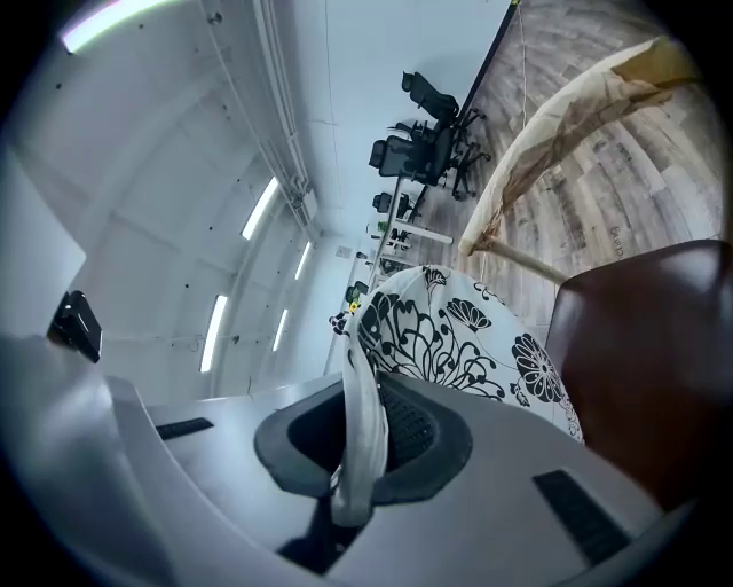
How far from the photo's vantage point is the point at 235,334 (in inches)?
135.83

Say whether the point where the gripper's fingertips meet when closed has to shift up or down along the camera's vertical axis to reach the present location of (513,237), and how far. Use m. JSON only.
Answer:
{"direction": "up", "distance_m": 0.358}

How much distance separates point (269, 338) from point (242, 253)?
2826mm

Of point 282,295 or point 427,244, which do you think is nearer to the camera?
point 427,244

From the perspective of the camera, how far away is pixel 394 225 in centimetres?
180.2

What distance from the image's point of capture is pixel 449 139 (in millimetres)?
1207

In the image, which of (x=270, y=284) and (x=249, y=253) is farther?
(x=270, y=284)

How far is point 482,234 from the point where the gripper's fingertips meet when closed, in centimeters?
25.6

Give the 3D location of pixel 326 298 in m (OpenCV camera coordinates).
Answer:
(-1.344, 0.390, 5.528)

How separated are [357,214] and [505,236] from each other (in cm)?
473.3

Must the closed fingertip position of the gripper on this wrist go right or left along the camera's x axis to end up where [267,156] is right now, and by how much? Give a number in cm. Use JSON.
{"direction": "left", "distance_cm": 183.8}

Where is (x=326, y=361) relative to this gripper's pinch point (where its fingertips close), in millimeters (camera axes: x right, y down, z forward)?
(-1344, 2398, 5212)

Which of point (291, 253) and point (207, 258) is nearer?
point (207, 258)

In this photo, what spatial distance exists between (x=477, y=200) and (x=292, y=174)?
388.1 centimetres

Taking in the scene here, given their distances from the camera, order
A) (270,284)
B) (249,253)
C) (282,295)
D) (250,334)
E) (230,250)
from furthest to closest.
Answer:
1. (282,295)
2. (270,284)
3. (250,334)
4. (249,253)
5. (230,250)

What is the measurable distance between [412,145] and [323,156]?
2.527 metres

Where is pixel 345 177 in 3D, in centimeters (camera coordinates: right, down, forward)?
(-55.4, -262.9, 374.8)

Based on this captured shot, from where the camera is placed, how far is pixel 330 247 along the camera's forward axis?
5.802 metres

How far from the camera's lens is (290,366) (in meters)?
5.272

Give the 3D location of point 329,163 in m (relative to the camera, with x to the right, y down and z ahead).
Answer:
(-0.892, -2.810, 3.423)

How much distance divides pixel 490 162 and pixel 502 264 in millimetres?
1021

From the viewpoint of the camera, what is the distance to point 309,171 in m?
3.740

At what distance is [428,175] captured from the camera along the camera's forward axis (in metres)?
1.666

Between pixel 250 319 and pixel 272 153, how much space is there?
3.855m

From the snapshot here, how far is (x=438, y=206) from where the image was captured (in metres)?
2.544

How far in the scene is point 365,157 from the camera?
10.120ft

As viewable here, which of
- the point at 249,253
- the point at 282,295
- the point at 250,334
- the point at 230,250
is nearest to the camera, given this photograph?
the point at 230,250
